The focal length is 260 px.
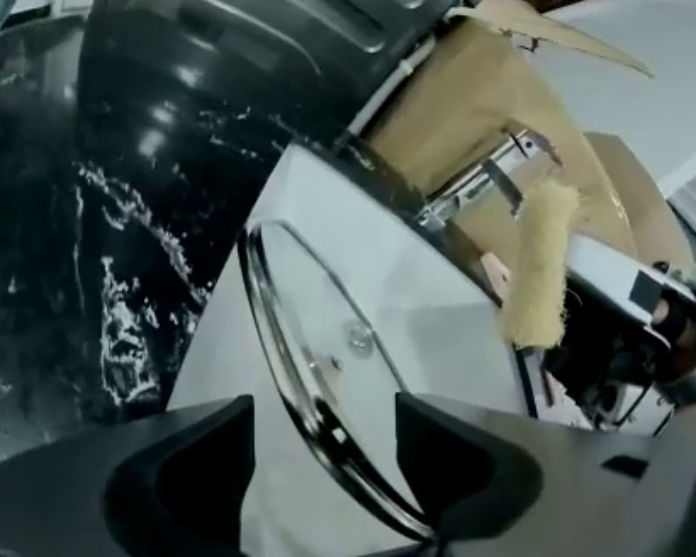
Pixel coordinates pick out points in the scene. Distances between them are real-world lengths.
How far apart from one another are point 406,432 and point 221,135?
19.5cm

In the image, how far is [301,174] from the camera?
268mm

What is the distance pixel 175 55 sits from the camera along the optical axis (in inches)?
6.53

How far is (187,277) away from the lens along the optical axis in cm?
8.9

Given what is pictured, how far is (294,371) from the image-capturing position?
0.096 meters

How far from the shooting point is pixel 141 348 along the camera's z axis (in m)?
0.066

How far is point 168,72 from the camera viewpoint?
0.146 m

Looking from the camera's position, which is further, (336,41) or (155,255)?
(336,41)

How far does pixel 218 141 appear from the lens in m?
0.141

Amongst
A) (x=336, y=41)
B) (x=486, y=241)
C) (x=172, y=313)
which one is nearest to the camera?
(x=172, y=313)

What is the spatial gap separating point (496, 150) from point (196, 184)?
0.331 metres

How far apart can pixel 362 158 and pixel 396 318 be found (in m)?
0.264

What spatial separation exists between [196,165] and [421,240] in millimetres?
282

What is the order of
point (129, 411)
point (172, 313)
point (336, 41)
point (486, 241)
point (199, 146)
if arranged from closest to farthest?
1. point (129, 411)
2. point (172, 313)
3. point (199, 146)
4. point (336, 41)
5. point (486, 241)

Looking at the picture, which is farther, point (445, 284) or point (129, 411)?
point (445, 284)

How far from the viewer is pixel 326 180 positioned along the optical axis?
278 mm

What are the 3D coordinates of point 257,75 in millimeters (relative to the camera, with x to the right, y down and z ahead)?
(-105, -246, 248)

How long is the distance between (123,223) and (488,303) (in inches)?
18.29

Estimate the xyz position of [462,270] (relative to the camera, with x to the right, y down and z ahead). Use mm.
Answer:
(172, -11, 372)

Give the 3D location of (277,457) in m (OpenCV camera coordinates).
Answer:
(-0.049, 0.131, 0.160)

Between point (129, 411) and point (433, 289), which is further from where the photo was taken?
point (433, 289)

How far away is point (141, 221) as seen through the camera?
85mm

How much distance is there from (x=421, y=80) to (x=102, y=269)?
480 millimetres
